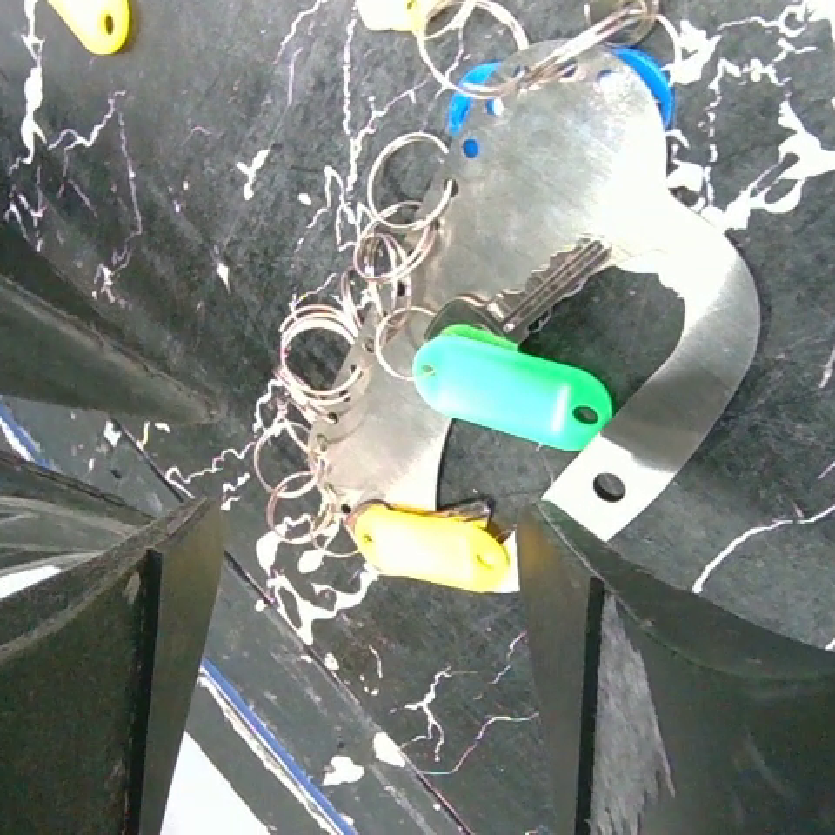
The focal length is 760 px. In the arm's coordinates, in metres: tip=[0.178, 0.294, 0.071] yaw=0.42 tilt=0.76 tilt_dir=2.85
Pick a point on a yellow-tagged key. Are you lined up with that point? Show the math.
Yellow-tagged key: pixel (442, 548)
Going straight down, the gripper lands at: (487, 431)
Gap right in the image ≈ -0.015 m
Gap up in the image ≈ -0.041 m
Image right, in the arm's axes = (cos(yaw), sin(yaw)) = (cos(0.42), sin(0.42)) = (0.913, 0.408)
Image up, in the arm's axes = (-sin(yaw), cos(yaw)) = (-0.408, 0.913)
Move = gap right × image right + gap up × image up = -0.015 × (0.913, 0.408) + (-0.041) × (-0.408, 0.913) = (0.003, -0.044) m
Target = tip + move = (0.178, 0.294) + (0.003, -0.044) = (0.181, 0.250) m
Length of the move = √(0.003² + (-0.044)²) = 0.044 m
Lined up (within 0.02 m)? 0.044 ≥ 0.02, so no
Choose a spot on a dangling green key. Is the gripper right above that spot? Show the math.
Dangling green key: pixel (503, 390)
Going straight down, the gripper lands at: (487, 431)
Gap right in the image ≈ 0.003 m
Gap up in the image ≈ 0.013 m
Image right, in the arm's axes = (cos(yaw), sin(yaw)) = (cos(0.42), sin(0.42)) = (0.913, 0.408)
Image up, in the arm's axes = (-sin(yaw), cos(yaw)) = (-0.408, 0.913)
Move = gap right × image right + gap up × image up = 0.003 × (0.913, 0.408) + 0.013 × (-0.408, 0.913) = (-0.003, 0.013) m
Target = tip + move = (0.178, 0.294) + (-0.003, 0.013) = (0.175, 0.307) m
Length of the move = √((-0.003)² + 0.013²) = 0.013 m
Lined up (within 0.02 m)? 0.013 < 0.02, so yes
